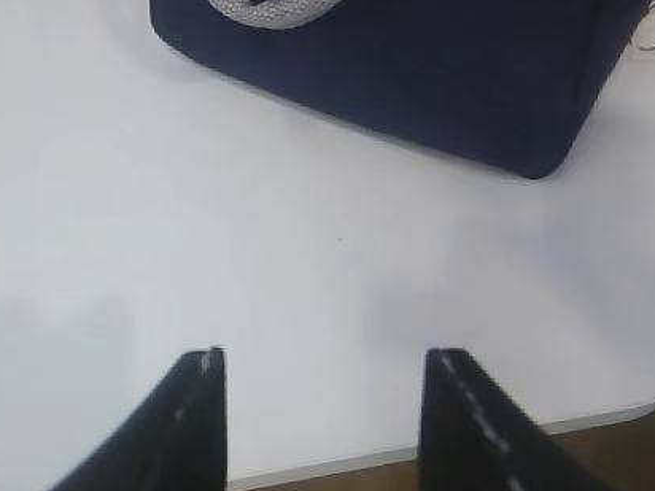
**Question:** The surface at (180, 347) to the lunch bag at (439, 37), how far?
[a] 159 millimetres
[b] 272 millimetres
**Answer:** a

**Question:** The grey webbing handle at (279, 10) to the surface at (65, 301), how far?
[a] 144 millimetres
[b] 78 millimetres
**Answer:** a

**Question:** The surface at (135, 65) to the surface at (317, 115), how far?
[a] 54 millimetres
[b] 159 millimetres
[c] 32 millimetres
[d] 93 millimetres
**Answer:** d

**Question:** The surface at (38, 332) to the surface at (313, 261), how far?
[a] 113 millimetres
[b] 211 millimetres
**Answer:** a

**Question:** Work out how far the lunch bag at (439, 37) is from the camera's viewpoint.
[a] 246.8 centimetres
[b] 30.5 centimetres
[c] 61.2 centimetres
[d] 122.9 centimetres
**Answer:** b

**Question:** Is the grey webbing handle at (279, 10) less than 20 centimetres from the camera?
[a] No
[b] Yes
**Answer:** a

